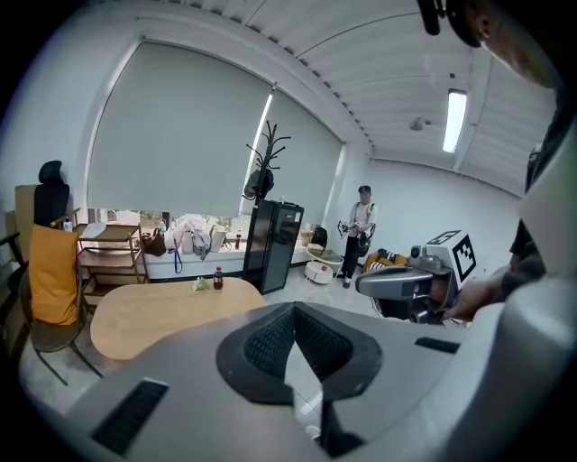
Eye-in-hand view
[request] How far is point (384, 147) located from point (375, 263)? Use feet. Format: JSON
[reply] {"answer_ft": 8.5}
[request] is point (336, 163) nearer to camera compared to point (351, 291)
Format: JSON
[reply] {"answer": false}
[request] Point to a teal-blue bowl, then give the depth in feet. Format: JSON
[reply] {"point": null, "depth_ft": null}
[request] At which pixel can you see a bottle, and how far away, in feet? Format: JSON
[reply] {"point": [217, 279], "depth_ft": 2.5}
